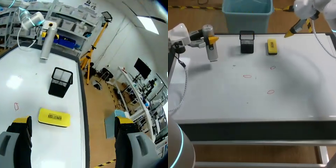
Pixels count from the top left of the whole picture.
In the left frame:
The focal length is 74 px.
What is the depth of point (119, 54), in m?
2.242
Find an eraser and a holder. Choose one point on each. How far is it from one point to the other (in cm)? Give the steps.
Eraser: at (53, 117), depth: about 22.4 cm
Holder: at (61, 81), depth: about 25.5 cm
Offset across the image: about 12.2 cm
Depth offset = 25.5 - 22.4 = 3.1 cm
Distance = sqrt(offset across the image^2 + depth offset^2) = sqrt(12.2^2 + 3.1^2) = 12.6 cm
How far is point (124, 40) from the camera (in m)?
1.833
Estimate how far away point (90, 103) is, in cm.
148.1
